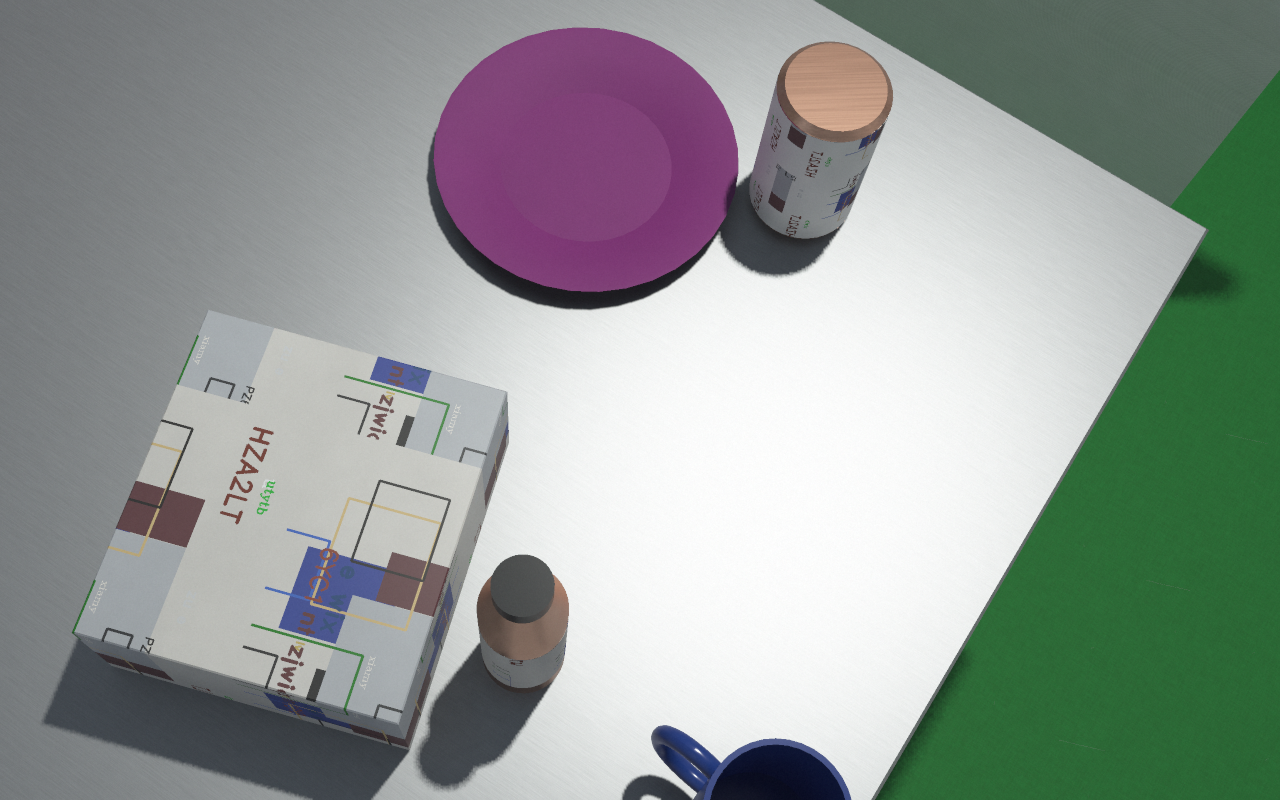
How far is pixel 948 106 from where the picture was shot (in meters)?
0.98

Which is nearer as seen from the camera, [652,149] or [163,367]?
[163,367]

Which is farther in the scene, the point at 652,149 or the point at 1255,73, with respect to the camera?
the point at 1255,73

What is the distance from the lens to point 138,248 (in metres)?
0.91

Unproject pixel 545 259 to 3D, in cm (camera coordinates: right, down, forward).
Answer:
(-5.7, -8.5, 90.9)

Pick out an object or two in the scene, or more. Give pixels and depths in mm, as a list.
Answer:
- bottle (523, 624): 711 mm
- box (300, 529): 767 mm

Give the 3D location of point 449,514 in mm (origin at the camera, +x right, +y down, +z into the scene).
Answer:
(-98, 59, 775)

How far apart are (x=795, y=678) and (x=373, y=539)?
0.25m

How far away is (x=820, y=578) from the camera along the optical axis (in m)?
0.86

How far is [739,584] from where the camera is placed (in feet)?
2.80

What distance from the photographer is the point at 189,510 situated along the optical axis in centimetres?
76.7

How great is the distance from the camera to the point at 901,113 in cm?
98.0

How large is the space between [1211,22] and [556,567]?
82.5 centimetres

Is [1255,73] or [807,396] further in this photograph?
[1255,73]

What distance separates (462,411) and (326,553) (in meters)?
0.10

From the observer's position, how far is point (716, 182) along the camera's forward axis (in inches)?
36.80

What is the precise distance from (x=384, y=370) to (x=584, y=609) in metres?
0.17

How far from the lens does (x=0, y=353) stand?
87.5 centimetres
